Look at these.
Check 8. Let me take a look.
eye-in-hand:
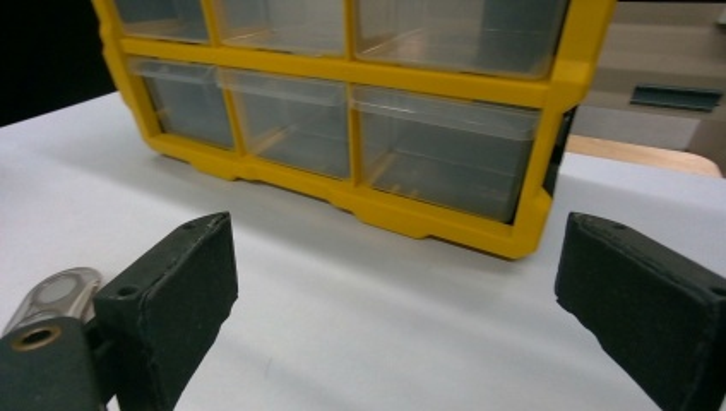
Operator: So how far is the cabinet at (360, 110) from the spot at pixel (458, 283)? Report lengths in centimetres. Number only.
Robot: 12.7
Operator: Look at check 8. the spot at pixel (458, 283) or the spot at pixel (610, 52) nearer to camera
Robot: spot at pixel (458, 283)
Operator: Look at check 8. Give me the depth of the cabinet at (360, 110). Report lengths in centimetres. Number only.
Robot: 24.2
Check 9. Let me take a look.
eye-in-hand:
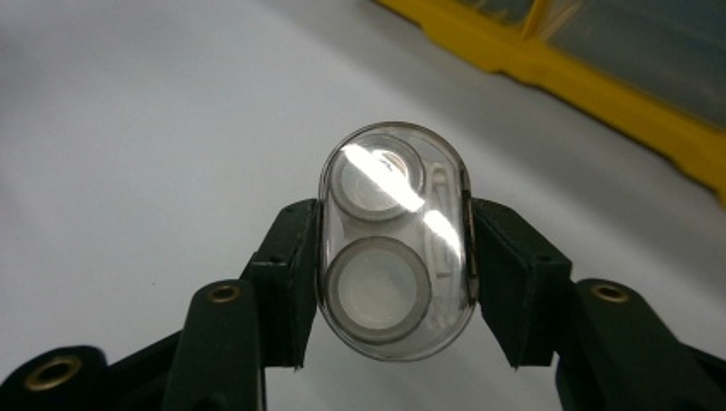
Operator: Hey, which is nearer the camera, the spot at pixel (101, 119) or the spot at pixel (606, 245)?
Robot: spot at pixel (606, 245)
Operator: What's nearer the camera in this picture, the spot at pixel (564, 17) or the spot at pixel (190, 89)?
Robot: spot at pixel (564, 17)
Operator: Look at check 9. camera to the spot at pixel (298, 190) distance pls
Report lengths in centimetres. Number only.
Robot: 19.4
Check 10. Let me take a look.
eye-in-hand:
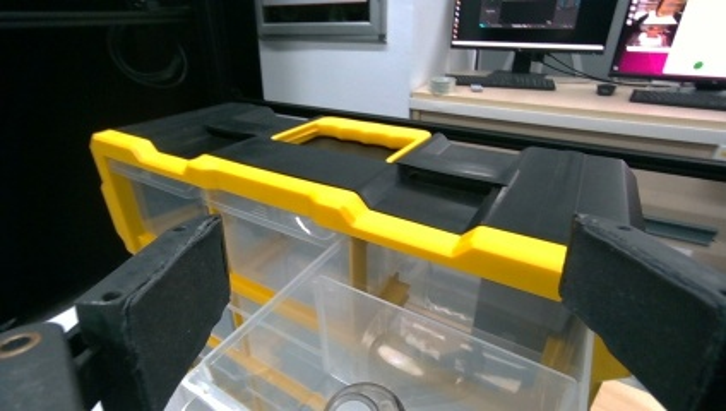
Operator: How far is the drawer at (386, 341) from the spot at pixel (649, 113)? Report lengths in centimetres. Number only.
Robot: 126.9
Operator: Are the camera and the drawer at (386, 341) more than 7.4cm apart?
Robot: yep
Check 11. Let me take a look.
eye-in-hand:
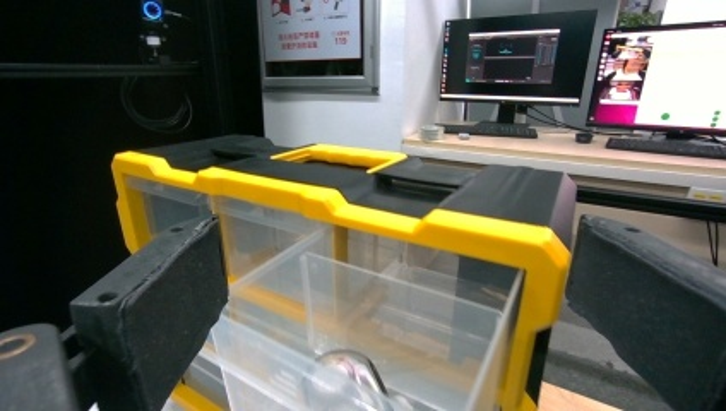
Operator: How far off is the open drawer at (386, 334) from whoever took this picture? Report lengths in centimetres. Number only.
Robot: 19.9
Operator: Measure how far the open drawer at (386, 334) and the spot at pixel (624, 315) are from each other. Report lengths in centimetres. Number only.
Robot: 13.6
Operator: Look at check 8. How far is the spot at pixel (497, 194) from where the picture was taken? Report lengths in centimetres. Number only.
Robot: 23.8
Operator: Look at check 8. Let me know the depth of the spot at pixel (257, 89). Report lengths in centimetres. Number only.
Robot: 27.4
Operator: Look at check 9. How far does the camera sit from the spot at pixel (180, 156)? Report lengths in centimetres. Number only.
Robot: 20.8
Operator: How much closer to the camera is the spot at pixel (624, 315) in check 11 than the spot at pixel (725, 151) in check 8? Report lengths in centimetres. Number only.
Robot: 117.4
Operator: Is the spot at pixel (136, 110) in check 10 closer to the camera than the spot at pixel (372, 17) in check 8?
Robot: nope
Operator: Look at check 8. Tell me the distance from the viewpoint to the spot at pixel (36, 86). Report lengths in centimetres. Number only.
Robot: 112.7
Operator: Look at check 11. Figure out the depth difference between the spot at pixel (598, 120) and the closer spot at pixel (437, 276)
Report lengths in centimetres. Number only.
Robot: 116.8
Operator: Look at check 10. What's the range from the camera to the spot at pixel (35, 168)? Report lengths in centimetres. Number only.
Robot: 115.1
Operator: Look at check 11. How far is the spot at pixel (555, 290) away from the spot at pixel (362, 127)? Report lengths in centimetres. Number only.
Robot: 137.9
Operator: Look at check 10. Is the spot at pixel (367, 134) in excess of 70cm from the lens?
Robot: nope
